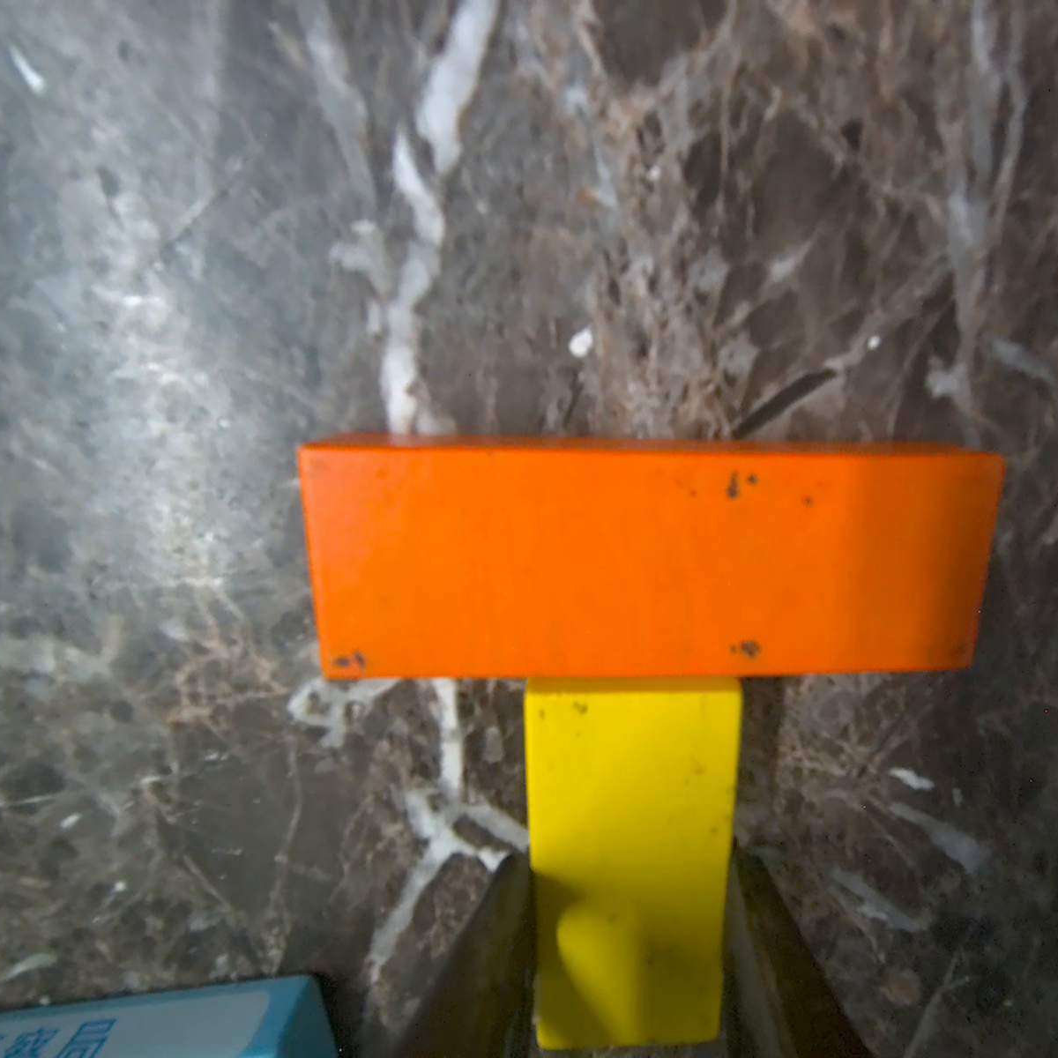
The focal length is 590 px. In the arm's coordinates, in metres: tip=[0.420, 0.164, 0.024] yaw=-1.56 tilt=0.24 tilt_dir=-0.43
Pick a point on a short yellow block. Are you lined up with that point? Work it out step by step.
Short yellow block: at (633, 778)
Spot straight below the gripper: (622, 882)
Gap right in the picture ≈ 0.000 m
Gap up in the picture ≈ 0.022 m
Picture right, in the arm's axes = (cos(yaw), sin(yaw)) = (cos(-1.56), sin(-1.56)) = (0.011, -1.000)
Picture up, in the arm's axes = (-sin(yaw), cos(yaw)) = (1.000, 0.011)
Move = gap right · picture right + gap up · picture up = 0.000 · (0.011, -1.000) + 0.022 · (1.000, 0.011) = (0.022, 0.000) m
New position = tip + move = (0.420, 0.164) + (0.022, 0.000) = (0.442, 0.164) m
Distance to move = √(0.022² + 0.000²) = 0.022 m
Lined up (within 0.02 m)? 0.022 ≥ 0.02, so no
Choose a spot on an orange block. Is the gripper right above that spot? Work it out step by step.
Orange block: at (652, 559)
Spot straight below the gripper: (622, 882)
Gap right in the picture ≈ 0.003 m
Gap up in the picture ≈ 0.052 m
Picture right, in the arm's axes = (cos(yaw), sin(yaw)) = (cos(-1.56), sin(-1.56)) = (0.011, -1.000)
Picture up, in the arm's axes = (-sin(yaw), cos(yaw)) = (1.000, 0.011)
Move = gap right · picture right + gap up · picture up = 0.003 · (0.011, -1.000) + 0.052 · (1.000, 0.011) = (0.052, -0.002) m
New position = tip + move = (0.420, 0.164) + (0.052, -0.002) = (0.472, 0.162) m
Distance to move = √(0.052² + (-0.002)²) = 0.052 m
Lined up (within 0.02 m)? 0.052 ≥ 0.02, so no
